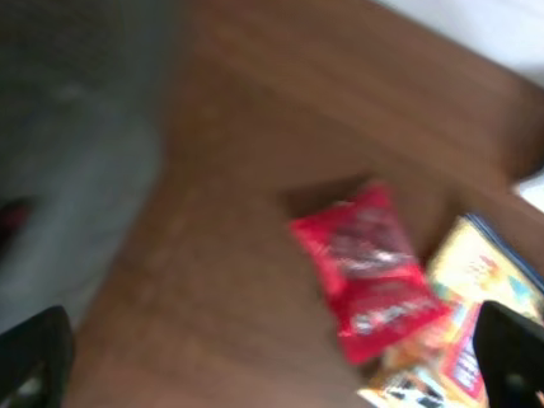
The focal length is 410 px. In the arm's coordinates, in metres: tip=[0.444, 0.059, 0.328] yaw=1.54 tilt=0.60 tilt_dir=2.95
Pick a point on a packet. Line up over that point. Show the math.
Packet: at (384, 304)
Spot straight below the gripper: (238, 257)
Offset right in the image ≈ 0.143 m
Offset up in the image ≈ -0.043 m
Image right, in the arm's axes = (cos(yaw), sin(yaw)) = (cos(1.54), sin(1.54)) = (0.031, 1.000)
Image up, in the arm's axes = (-sin(yaw), cos(yaw)) = (-1.000, 0.031)
Move = offset right * image right + offset up * image up = 0.143 * (0.031, 1.000) + (-0.043) * (-1.000, 0.031) = (0.047, 0.142) m
Goal = tip + move = (0.444, 0.059) + (0.047, 0.142) = (0.491, 0.201) m
Distance to move = sqrt(0.047^2 + 0.142^2) = 0.150 m
Lined up already (within 0.02 m)? 0.150 >= 0.02, so no
